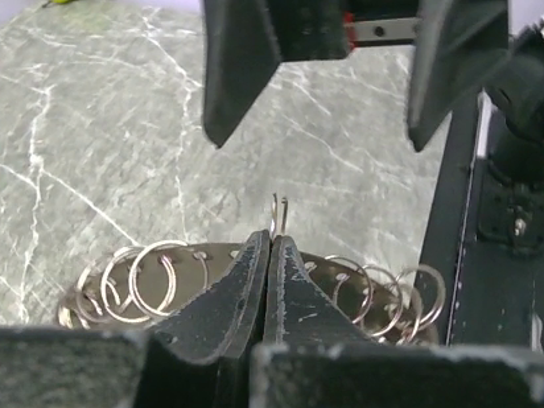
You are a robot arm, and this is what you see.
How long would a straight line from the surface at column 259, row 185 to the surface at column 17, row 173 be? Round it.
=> 27 cm.
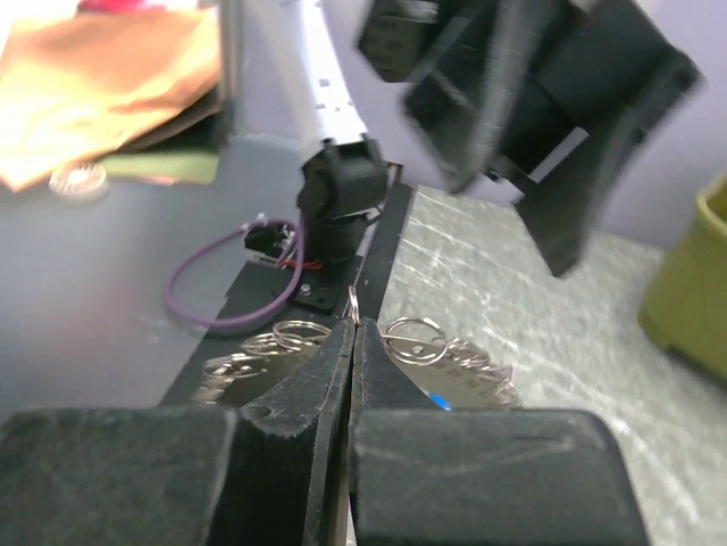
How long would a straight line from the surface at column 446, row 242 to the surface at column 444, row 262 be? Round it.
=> 5 cm.
